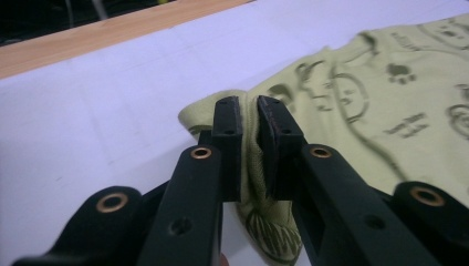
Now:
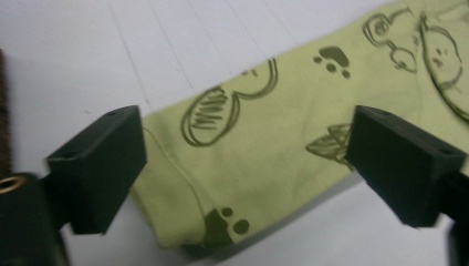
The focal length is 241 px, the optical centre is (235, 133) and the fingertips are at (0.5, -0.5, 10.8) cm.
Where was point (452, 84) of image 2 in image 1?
[359, 117]
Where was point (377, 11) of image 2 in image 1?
[300, 63]
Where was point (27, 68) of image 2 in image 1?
[8, 147]
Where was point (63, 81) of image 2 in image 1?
[39, 154]
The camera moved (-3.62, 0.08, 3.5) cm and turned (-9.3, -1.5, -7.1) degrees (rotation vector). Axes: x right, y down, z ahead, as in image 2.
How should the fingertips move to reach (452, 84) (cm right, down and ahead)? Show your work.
Match in image 1: (359, 117)
Lens distortion: small
Corrected for the turn = (359, 117) rotated by (9.3, 1.5, 7.1) degrees = (373, 93)
Shift in x = 373 - 452 = -79 px
Pixels from centre = 373 - 235 = 138 px
Depth = (focal length × move right - pixels from centre × move ahead) / shift = (241 × (-3.62) - 138 × 3.5) / (-79) = (-872.42 - 483) / (-79) = -1355.42 / (-79) = 17.2 cm
Right of the camera ≈ 15.7 cm
Down from the camera ≈ -3.5 cm
From the fingertips = (right, down, depth) - fingertips = (15.7, -3.5, 17.2) - (0.5, -0.5, 10.8) = (15.2, -3.0, 6.4) cm
Between the fingers? no
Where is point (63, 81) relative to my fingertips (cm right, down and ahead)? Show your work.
Match in image 1: (39, 154)
Lens distortion: small, but the shift is too small to rely on once the turn is undone
Depth by eye ≈ 15.8 cm
Right of the camera ≈ -11.4 cm
Down from the camera ≈ -3.5 cm
From the fingertips = (right, down, depth) - fingertips = (-11.4, -3.5, 15.8) - (0.5, -0.5, 10.8) = (-11.9, -3.0, 5.0) cm
Between the fingers? no
